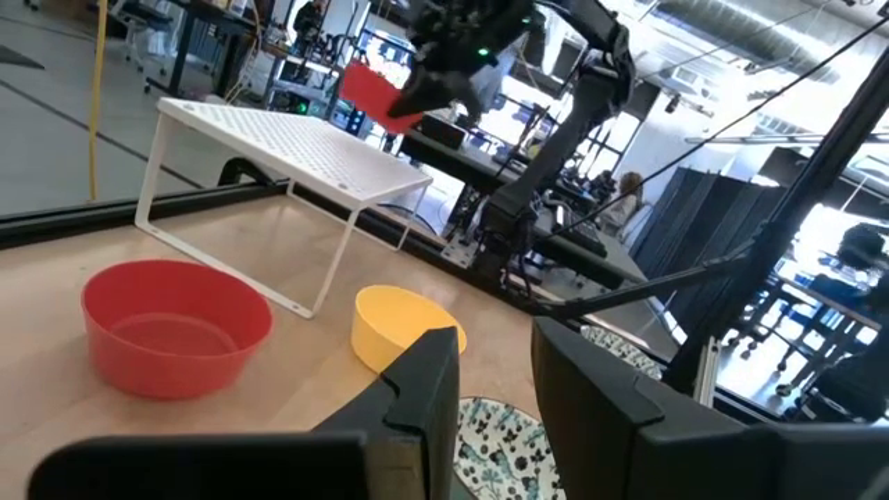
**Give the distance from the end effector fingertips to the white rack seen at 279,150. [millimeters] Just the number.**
390

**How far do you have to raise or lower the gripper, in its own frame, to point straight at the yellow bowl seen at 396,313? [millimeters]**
down: 173

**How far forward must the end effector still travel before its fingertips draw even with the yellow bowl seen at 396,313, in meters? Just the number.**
0.344

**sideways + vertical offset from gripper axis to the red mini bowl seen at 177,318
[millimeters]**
left: 229, then down: 116

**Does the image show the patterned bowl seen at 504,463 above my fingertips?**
No.

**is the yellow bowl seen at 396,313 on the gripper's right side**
No.

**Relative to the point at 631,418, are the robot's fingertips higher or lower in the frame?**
Higher.

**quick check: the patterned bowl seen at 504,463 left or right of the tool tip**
right

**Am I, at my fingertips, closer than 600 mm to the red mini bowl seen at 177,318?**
Yes.

